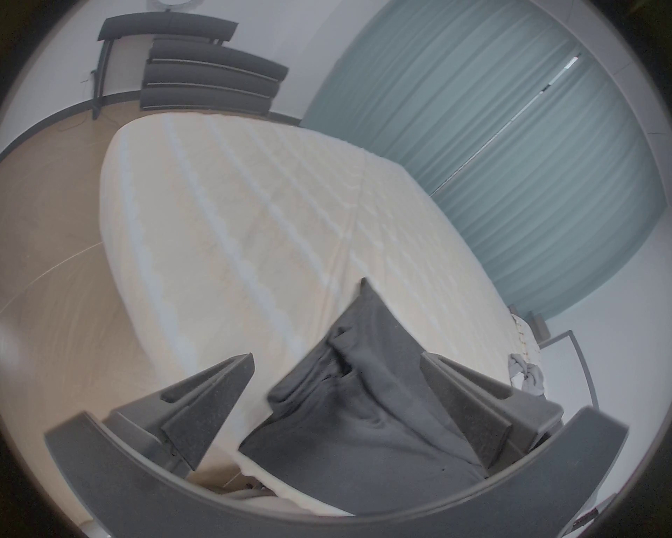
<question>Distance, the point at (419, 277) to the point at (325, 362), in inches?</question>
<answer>Approx. 11.0 in.</answer>
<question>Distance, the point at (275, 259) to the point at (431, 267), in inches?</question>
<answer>Approx. 15.4 in.</answer>
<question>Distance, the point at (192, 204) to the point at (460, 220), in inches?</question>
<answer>Approx. 67.8 in.</answer>
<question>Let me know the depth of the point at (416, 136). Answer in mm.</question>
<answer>Approx. 1256 mm.</answer>
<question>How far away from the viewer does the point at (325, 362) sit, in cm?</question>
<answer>Approx. 14.8 cm.</answer>
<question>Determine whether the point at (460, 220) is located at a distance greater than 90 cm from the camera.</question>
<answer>Yes.</answer>
